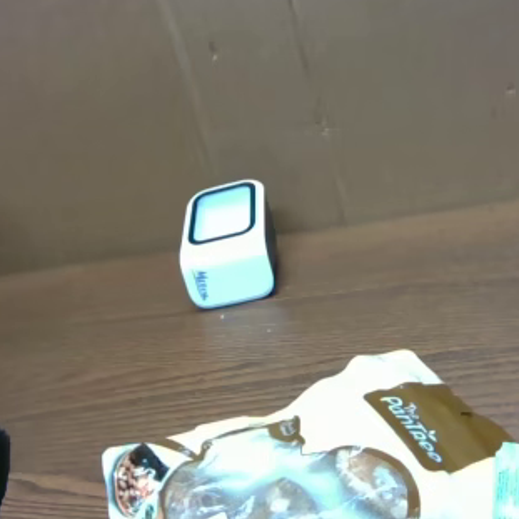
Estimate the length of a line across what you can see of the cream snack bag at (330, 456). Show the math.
True size: about 22.5 cm
Endpoints: (102, 456), (491, 456)
Apparent size = 491 - 102 = 389 px
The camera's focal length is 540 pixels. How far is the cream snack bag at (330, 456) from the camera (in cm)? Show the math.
Distance = focal length * true size / apparent size = 540 * 22.5 / 389 = 31.2 cm
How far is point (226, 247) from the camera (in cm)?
52.6
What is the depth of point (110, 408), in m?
0.45
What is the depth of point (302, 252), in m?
0.61
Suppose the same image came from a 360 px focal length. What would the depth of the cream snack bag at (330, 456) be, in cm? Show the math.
Distance = focal length * true size / apparent size = 360 * 22.5 / 389 = 20.8 cm
